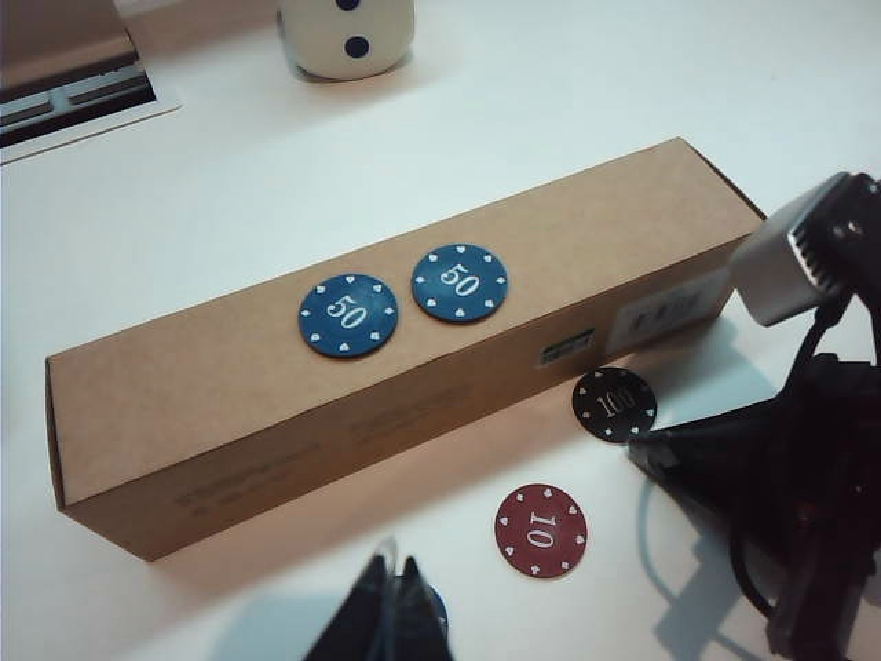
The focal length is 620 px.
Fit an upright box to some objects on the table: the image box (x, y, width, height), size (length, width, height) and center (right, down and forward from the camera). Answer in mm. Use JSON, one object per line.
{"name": "brown cardboard box", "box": [47, 139, 713, 420], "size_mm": [285, 67, 67], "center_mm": [-3, 4, 277]}

